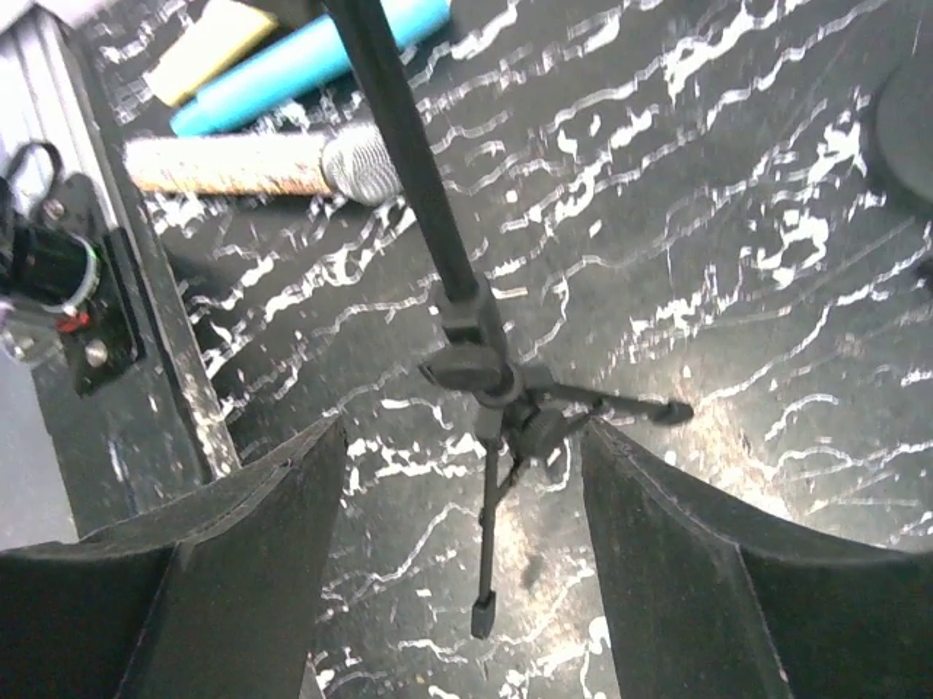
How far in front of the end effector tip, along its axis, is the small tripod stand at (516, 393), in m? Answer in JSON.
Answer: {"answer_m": 0.054}
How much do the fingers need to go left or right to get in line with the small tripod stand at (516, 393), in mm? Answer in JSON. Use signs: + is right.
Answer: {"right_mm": 21}
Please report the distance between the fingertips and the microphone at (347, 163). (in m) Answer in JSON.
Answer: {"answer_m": 0.263}
